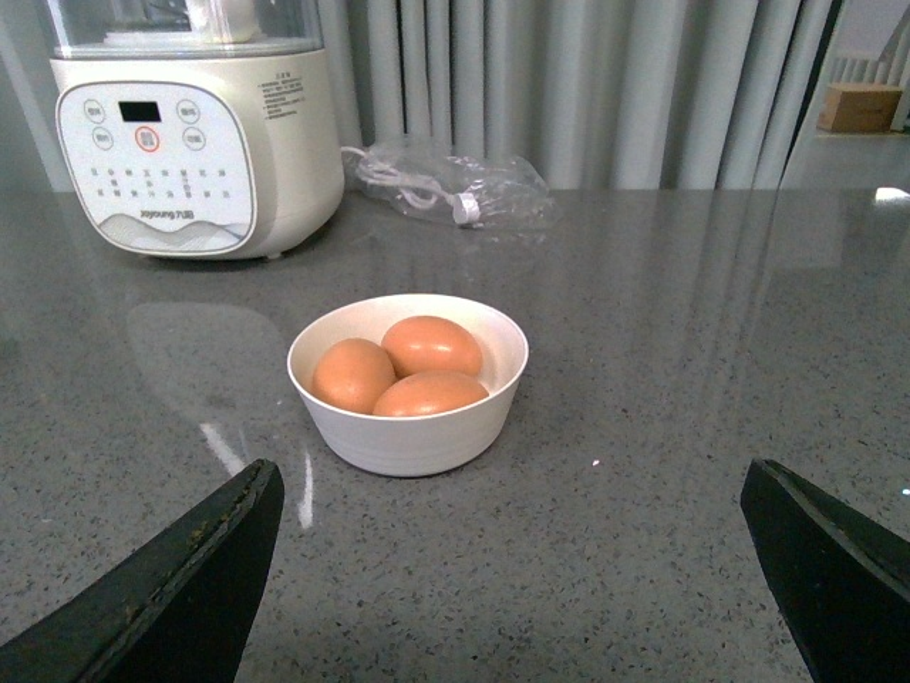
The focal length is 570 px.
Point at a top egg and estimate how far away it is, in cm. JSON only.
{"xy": [421, 342], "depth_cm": 29.9}
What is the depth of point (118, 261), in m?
0.514
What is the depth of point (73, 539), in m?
0.238
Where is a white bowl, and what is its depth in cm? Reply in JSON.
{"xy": [400, 447], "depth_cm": 24.5}
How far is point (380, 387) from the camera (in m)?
0.271
